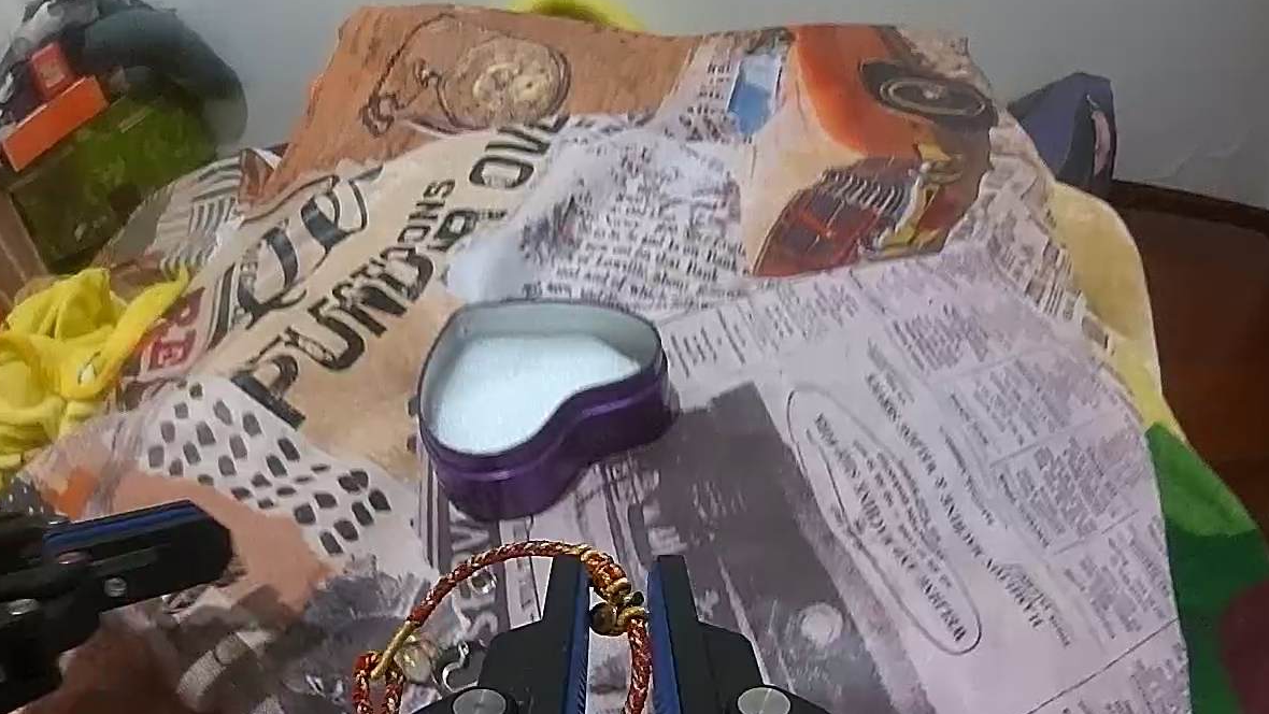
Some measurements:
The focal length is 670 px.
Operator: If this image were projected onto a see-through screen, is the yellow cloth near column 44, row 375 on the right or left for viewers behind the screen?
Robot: right
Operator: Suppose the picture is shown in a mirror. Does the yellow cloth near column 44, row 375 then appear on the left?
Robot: no
